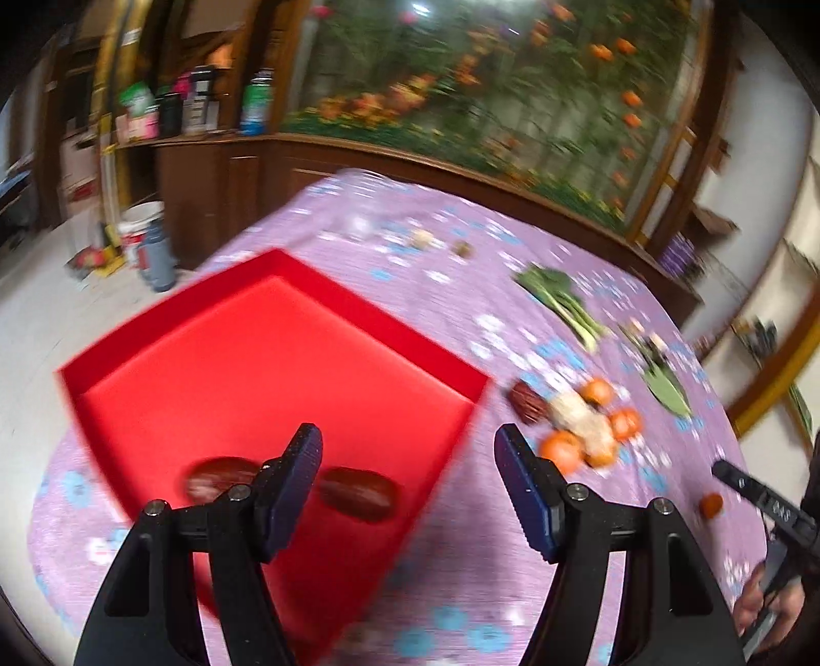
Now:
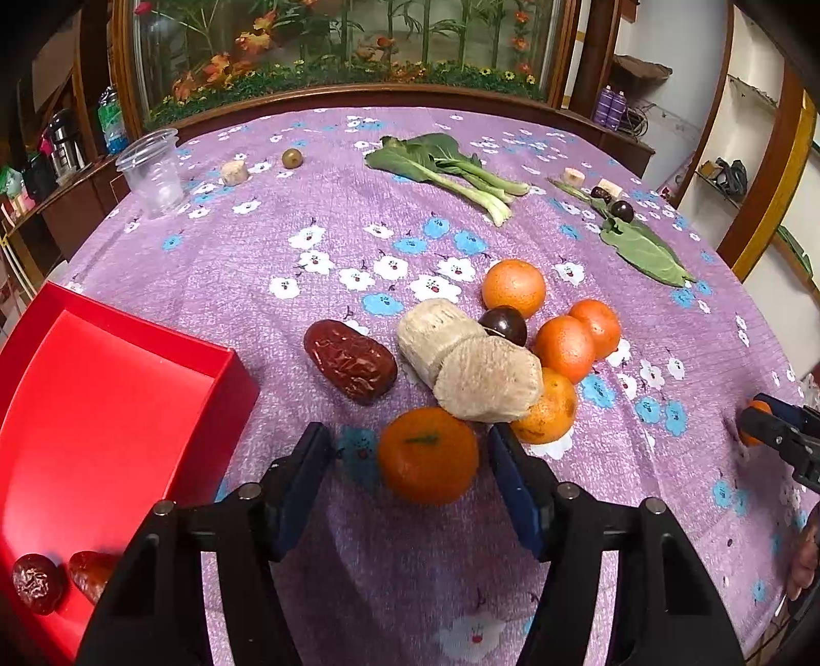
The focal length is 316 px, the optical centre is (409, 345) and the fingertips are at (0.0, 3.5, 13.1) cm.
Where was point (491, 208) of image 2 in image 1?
[586, 339]
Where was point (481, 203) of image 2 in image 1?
[580, 334]
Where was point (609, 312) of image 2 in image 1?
[638, 417]
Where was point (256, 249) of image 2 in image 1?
[458, 316]
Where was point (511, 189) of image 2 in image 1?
[599, 330]
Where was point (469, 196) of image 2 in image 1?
[574, 327]
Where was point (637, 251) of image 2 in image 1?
[661, 390]
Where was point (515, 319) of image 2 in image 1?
[597, 407]
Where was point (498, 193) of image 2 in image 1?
[591, 330]
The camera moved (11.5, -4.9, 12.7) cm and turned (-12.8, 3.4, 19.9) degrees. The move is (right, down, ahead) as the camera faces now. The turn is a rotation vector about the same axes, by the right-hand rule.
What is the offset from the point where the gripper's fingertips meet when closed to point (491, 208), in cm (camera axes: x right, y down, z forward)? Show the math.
In image 1: (586, 339)
Lens distortion: too large to triangulate
Depth ≈ 22.8 cm
Right of the camera ≈ 6.5 cm
Down from the camera ≈ -10.9 cm
Offset = (right, down, depth) - fingertips = (6.5, -10.9, 22.8) - (0.0, 3.5, 13.1) = (6.5, -14.4, 9.7) cm
Is that point where the fingertips would close? no
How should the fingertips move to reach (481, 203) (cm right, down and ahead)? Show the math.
In image 1: (580, 334)
Lens distortion: too large to triangulate
Depth ≈ 23.2 cm
Right of the camera ≈ 5.8 cm
Down from the camera ≈ -11.5 cm
Offset = (right, down, depth) - fingertips = (5.8, -11.5, 23.2) - (0.0, 3.5, 13.1) = (5.8, -15.0, 10.1) cm
Is that point where the fingertips would close? no
